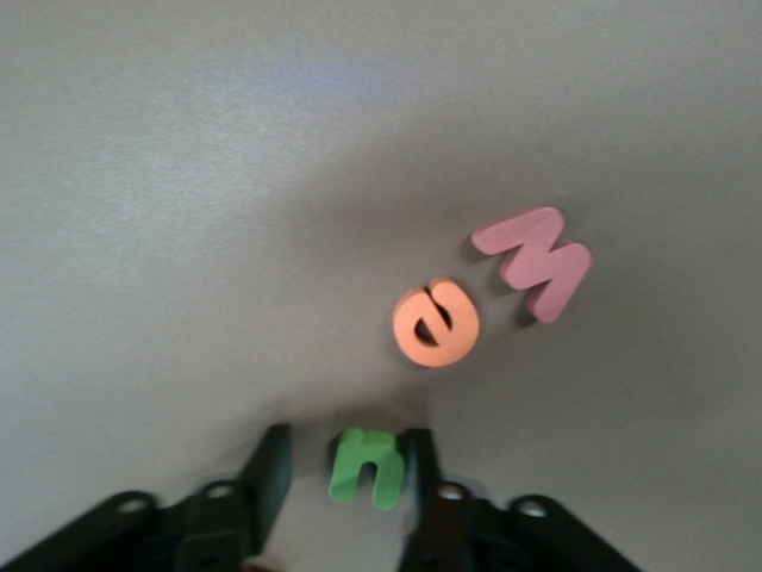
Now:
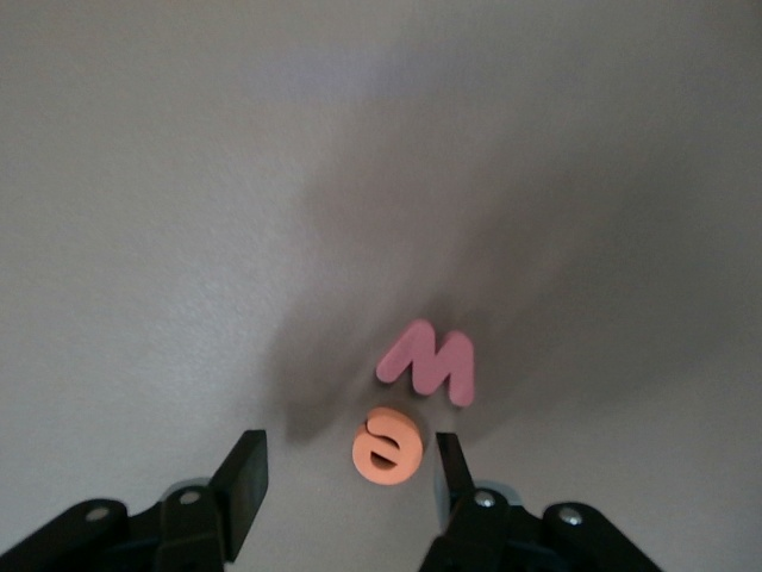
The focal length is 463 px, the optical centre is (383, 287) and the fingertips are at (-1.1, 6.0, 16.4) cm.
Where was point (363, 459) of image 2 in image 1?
[407, 324]
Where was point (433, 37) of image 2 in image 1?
out of view
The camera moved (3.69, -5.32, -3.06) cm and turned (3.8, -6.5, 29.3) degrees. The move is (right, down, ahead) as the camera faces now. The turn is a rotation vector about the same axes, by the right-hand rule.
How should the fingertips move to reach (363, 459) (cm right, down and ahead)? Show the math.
Same point in image 1: (407, 324)
Lens distortion: small
With the camera's turn undone = (407, 324) rotated by (-3.8, 6.5, -29.3) degrees = (482, 324)
Disparity in y = 324 − 459 = -135 px
Pixels from centre = 324 − 287 = 37 px
Depth = (focal length × move down − pixels from centre × move ahead) / disparity = (463 × (-5.32) − 37 × (-3.06)) / (-135) = (-2463.16 − (-113.22)) / (-135) = -2349.94 / (-135) = 17.4 cm
Right of the camera = (x − centre x) × depth / focal length = (363 − 383) × 17.4 / 463 = -0.8 cm
Down from the camera = (y − centre y) × depth / focal length = (459 − 287) × 17.4 / 463 = 6.5 cm
Offset = (right, down, depth) − fingertips = (-0.8, 6.5, 17.4) − (-1.1, 6.0, 16.4) = (0.3, 0.5, 1.0) cm
Is that point where the fingertips would close? maybe
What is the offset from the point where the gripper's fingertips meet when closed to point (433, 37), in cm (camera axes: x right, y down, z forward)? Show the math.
Same point in image 1: out of view, so can't triangulate
Estimated depth ≈ 15.5 cm
Right of the camera = (x − centre x) × depth / focal length = (433 − 383) × 15.5 / 463 = 1.7 cm
Down from the camera = (y − centre y) × depth / focal length = (37 − 287) × 15.5 / 463 = -8.4 cm
Offset = (right, down, depth) − fingertips = (1.7, -8.4, 15.5) − (-1.1, 6.0, 16.4) = (2.8, -14.4, -0.9) cm
Is that point where the fingertips would close? no
